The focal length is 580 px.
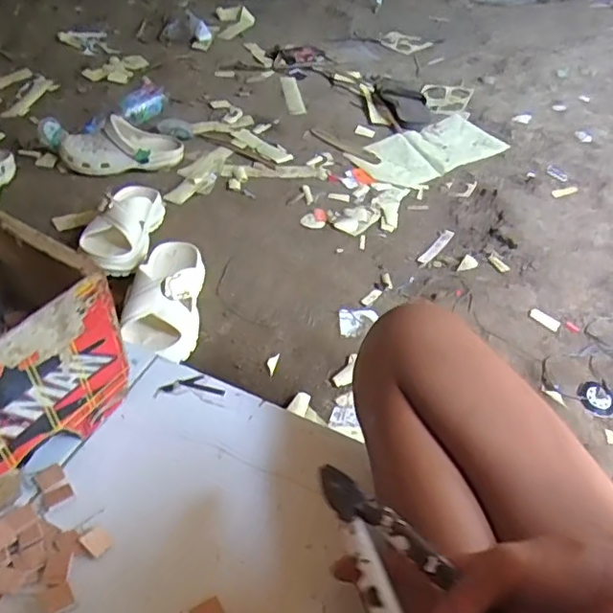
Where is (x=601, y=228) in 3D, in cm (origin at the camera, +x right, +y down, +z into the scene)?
(53.0, -14.0, 104.8)

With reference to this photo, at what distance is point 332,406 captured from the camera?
0.768 m

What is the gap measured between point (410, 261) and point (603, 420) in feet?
1.375

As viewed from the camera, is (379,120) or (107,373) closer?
(107,373)

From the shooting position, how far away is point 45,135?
1.207 meters

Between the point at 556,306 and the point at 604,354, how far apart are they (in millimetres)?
110

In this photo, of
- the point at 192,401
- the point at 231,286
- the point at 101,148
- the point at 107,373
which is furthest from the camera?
the point at 101,148

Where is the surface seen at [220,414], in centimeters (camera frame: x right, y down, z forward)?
(-9.0, 11.3, 61.2)

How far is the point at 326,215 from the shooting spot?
113.8 centimetres

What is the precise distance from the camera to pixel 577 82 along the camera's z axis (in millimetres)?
1526

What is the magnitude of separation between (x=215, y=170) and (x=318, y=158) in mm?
226

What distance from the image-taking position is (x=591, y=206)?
1.088 metres

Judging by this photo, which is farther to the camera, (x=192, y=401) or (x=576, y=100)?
(x=576, y=100)

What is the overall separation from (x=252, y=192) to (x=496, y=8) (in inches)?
54.93

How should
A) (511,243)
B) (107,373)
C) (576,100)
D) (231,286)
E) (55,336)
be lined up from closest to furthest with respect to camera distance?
(55,336)
(107,373)
(231,286)
(511,243)
(576,100)

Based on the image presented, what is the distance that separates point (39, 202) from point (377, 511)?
931mm

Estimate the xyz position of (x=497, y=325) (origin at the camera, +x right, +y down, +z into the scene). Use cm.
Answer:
(28.5, 2.8, 87.0)

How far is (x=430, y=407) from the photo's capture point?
0.487 metres

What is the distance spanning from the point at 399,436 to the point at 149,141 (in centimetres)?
94.9

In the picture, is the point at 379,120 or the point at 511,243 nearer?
the point at 511,243

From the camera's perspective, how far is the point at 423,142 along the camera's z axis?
1.322 meters

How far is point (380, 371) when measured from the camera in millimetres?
507

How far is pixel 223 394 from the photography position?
0.629 m
